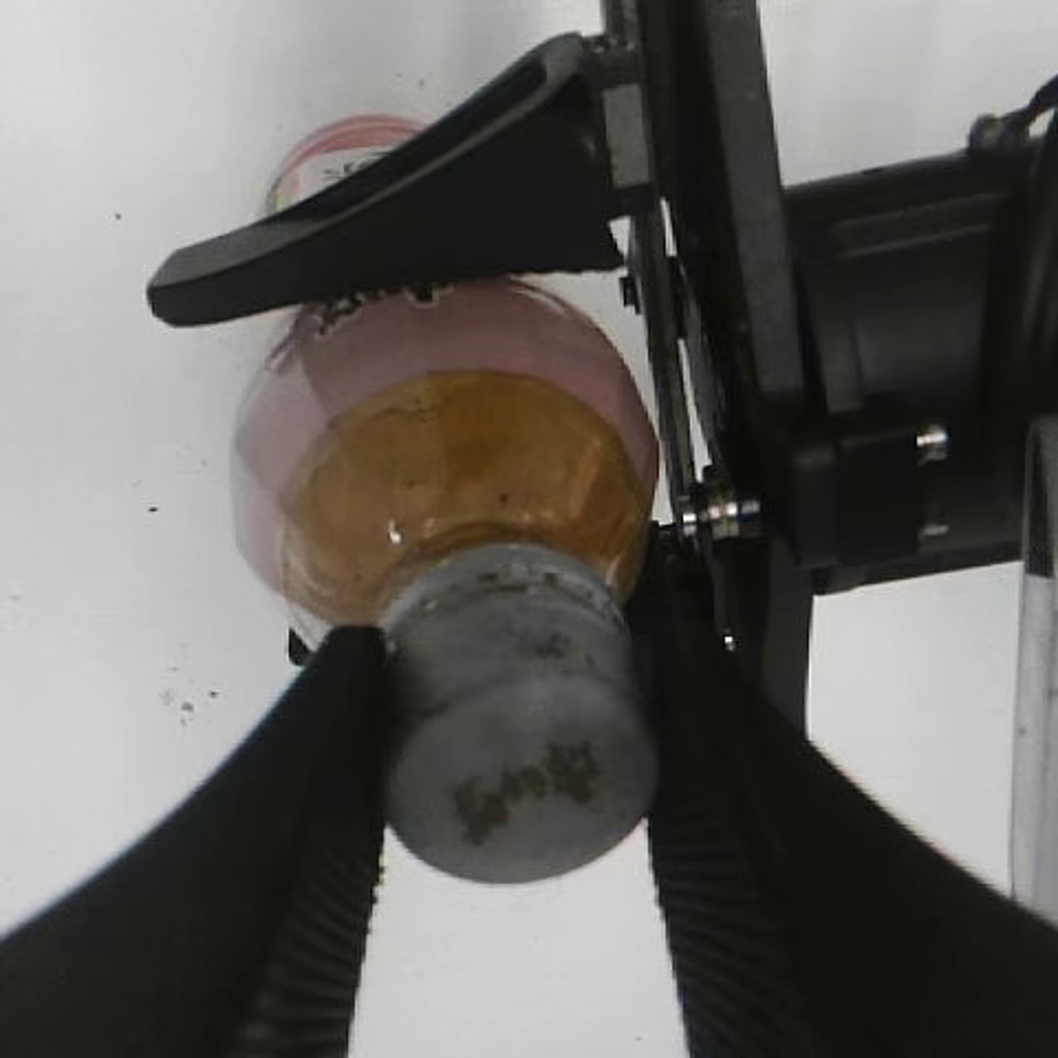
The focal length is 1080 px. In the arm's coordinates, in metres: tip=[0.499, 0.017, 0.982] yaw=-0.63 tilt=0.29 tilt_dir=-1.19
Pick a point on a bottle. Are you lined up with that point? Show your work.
Bottle: at (448, 441)
Spot straight below the gripper: (523, 715)
Gap right in the image ≈ -0.003 m
Gap up in the image ≈ 0.020 m
Image right, in the arm's axes = (cos(yaw), sin(yaw)) = (cos(-0.63), sin(-0.63)) = (0.808, -0.589)
Image up, in the arm's axes = (-sin(yaw), cos(yaw)) = (0.589, 0.808)
Move = gap right × image right + gap up × image up = -0.003 × (0.808, -0.589) + 0.020 × (0.589, 0.808) = (0.009, 0.018) m
Target = tip + move = (0.499, 0.017) + (0.009, 0.018) = (0.508, 0.035) m
Distance to move = √(0.009² + 0.018²) = 0.02012 m
Lined up (within 0.02 m)? 0.02012 ≥ 0.02, so no
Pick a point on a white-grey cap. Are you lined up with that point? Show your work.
White-grey cap: at (521, 772)
Spot straight below the gripper: (523, 715)
Gap right in the image ≈ -0.004 m
Gap up in the image ≈ 0.008 m, ignoring height (the point only appears below the landing spot because of the viewpoint)
Image right, in the arm's axes = (cos(yaw), sin(yaw)) = (cos(-0.63), sin(-0.63)) = (0.808, -0.589)
Image up, in the arm's axes = (-sin(yaw), cos(yaw)) = (0.589, 0.808)
Move = gap right × image right + gap up × image up = -0.004 × (0.808, -0.589) + 0.008 × (0.589, 0.808) = (0.001, 0.009) m
Target = tip + move = (0.499, 0.017) + (0.001, 0.009) = (0.500, 0.026) m
Distance to move = √(0.001² + 0.009²) = 0.009 m
Lined up (within 0.02 m)? 0.009 < 0.02, so yes
